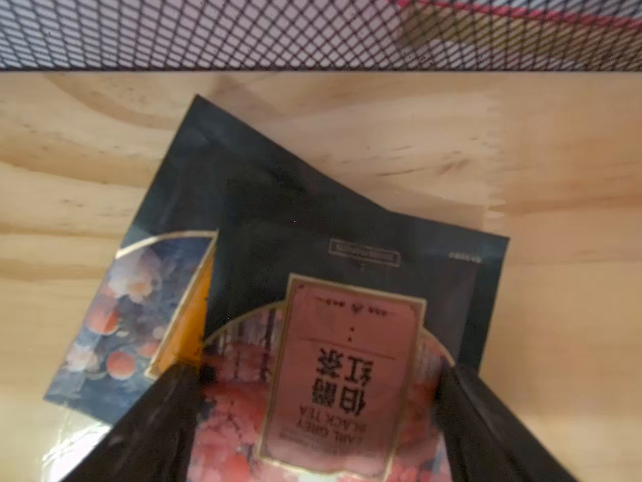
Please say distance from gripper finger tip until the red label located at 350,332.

Approximately 0.7 inches.

